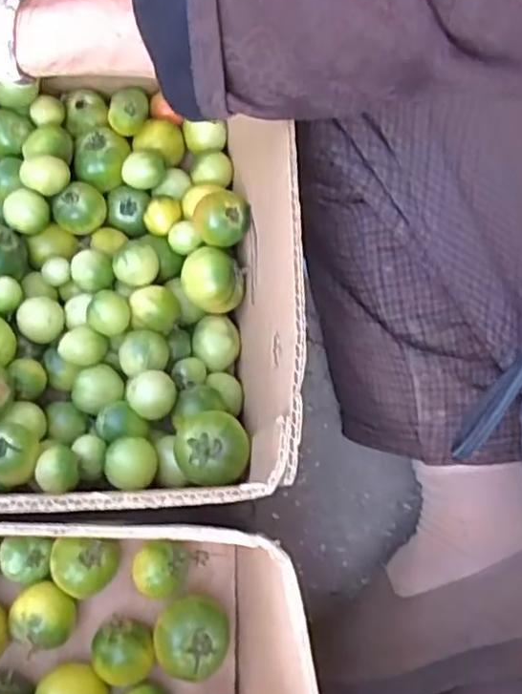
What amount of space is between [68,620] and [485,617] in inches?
10.64

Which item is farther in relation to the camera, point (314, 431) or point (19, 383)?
point (314, 431)

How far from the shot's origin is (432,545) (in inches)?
17.16

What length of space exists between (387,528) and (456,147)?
0.299 m

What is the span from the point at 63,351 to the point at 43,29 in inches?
8.75

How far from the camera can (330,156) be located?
1.316ft

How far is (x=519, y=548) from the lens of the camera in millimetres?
419

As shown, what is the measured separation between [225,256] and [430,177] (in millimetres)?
153

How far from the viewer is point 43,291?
19.18 inches

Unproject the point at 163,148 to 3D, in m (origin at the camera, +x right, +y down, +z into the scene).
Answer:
(-0.080, -0.164, 0.522)

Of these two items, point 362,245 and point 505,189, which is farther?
point 362,245

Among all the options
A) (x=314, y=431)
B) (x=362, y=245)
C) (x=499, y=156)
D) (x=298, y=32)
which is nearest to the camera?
(x=298, y=32)

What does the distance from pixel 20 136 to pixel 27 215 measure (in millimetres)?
73

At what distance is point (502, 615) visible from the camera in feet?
1.370

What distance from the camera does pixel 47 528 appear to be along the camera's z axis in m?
0.295

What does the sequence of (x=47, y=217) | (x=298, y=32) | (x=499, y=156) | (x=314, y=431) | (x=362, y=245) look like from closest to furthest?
1. (x=298, y=32)
2. (x=499, y=156)
3. (x=362, y=245)
4. (x=47, y=217)
5. (x=314, y=431)

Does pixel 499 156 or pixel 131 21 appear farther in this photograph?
pixel 499 156

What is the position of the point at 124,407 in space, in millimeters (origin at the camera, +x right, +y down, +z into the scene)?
(-96, 42, 453)

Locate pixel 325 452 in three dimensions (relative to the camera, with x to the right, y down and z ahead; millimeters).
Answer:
(50, 83, 533)

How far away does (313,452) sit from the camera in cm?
53.2

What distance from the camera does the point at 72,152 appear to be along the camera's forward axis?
49.0 cm

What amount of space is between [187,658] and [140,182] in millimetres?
346

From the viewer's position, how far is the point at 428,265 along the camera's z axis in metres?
0.410
